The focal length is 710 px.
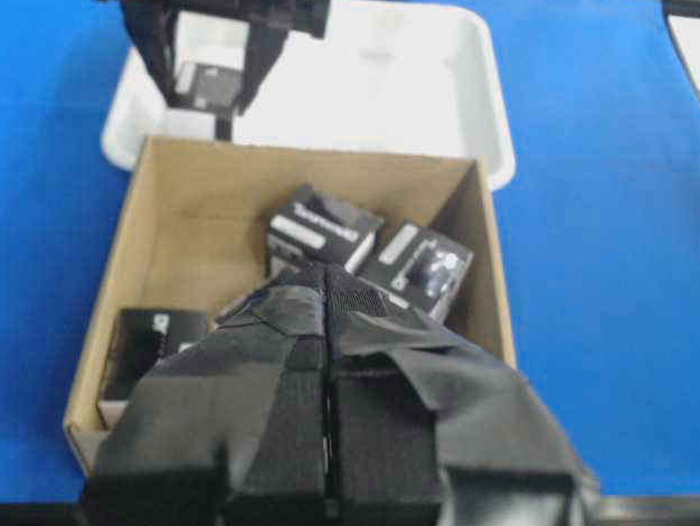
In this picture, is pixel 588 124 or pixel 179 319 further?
pixel 588 124

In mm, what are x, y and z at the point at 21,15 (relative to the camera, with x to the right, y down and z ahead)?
(-282, -213, 602)

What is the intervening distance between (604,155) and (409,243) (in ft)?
0.742

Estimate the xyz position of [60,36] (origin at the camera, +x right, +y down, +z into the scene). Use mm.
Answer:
(-242, -190, 588)

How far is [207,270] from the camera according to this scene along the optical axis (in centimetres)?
45.4

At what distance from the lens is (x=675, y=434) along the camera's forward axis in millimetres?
415

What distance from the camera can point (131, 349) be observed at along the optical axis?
363 mm

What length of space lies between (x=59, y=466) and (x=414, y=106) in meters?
0.372

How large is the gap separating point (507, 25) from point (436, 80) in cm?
11.7

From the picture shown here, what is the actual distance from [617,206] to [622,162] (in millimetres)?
50

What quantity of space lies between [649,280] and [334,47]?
1.044ft

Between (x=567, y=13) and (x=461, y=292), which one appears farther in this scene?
(x=567, y=13)

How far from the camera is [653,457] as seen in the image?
0.405 meters

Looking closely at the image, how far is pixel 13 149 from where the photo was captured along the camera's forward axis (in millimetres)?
504

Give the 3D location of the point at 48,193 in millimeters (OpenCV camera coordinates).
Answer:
(-206, -48, 482)

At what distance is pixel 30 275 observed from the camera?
43.9 centimetres

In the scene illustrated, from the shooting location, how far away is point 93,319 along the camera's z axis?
0.348 m

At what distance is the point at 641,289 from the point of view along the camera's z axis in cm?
48.1

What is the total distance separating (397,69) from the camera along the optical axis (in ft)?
1.979

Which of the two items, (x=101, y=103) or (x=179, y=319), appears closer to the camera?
(x=179, y=319)

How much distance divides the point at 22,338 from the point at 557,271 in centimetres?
34.1
